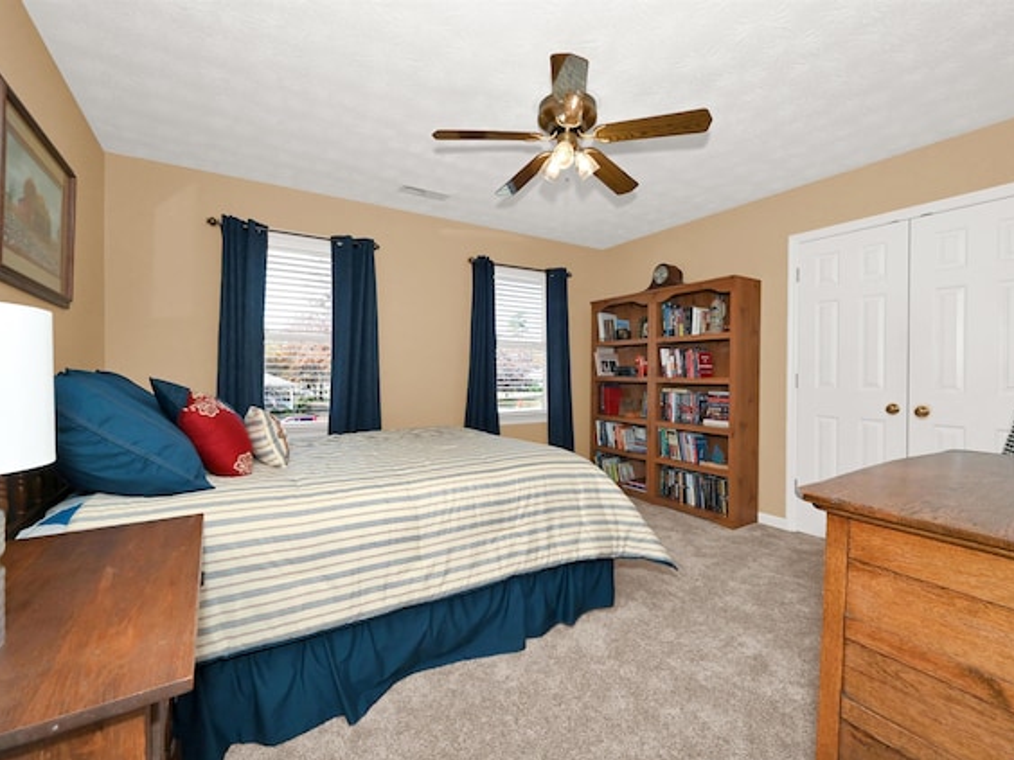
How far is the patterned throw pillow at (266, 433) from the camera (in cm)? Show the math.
Endpoints: (260, 407), (276, 468)
Real size ≈ 27.6 cm
Size in pixels = √((276 - 260)² + (468 - 407)²) = 63 px
Focal length ≈ 480 px
Depth = focal length · real size / size in pixels = 480 · 27.6 / 63 = 210.3 cm
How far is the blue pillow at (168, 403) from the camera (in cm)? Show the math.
Endpoints: (149, 380), (191, 394)
Real size ≈ 17.0 cm
Size in pixels = √((191 - 149)² + (394 - 380)²) = 44 px
Depth = focal length · real size / size in pixels = 480 · 17.0 / 44 = 185.5 cm
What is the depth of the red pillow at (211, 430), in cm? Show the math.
Endpoints: (192, 393), (244, 475)
Real size ≈ 36.6 cm
Size in pixels = √((244 - 192)² + (475 - 393)²) = 97 px
Depth = focal length · real size / size in pixels = 480 · 36.6 / 97 = 181.1 cm
